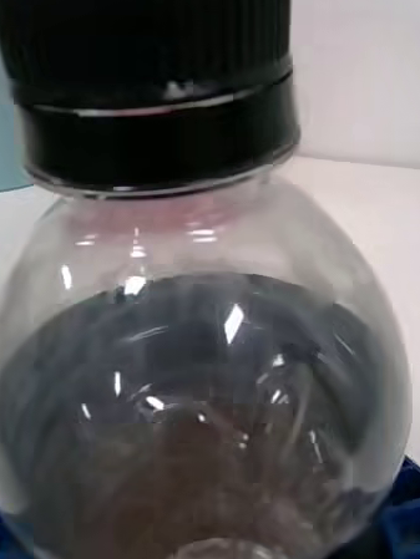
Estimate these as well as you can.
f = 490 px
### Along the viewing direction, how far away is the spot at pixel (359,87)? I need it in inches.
Maybe 17.0 inches.

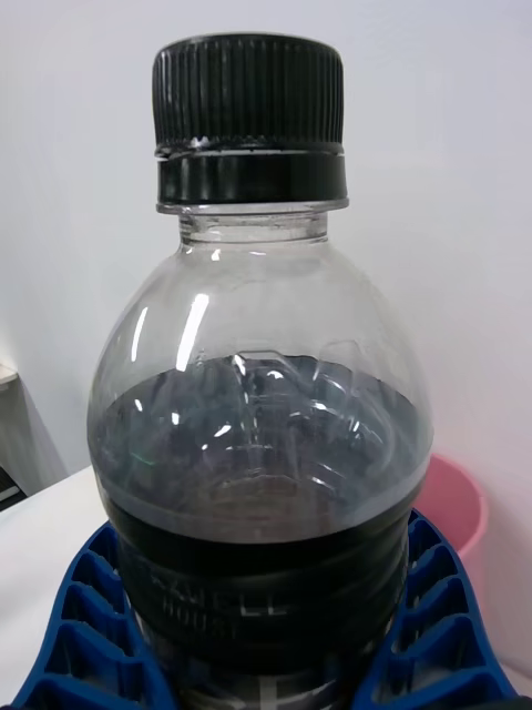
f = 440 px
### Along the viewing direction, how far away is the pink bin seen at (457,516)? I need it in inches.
Maybe 13.3 inches.

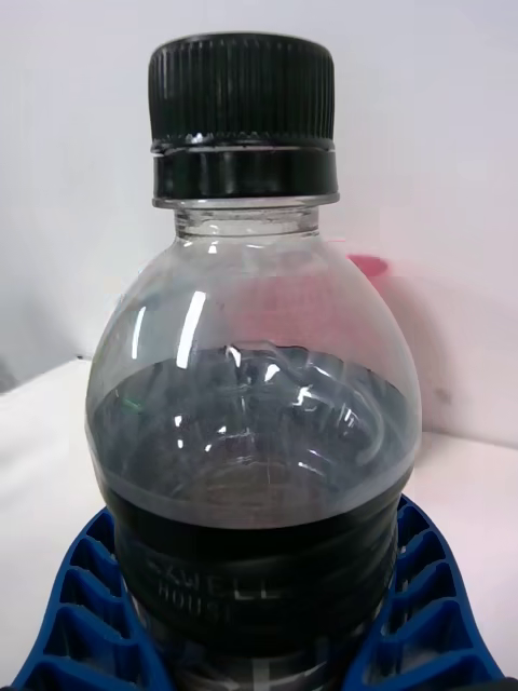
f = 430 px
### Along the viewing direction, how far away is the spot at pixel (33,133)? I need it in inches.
Maybe 29.3 inches.

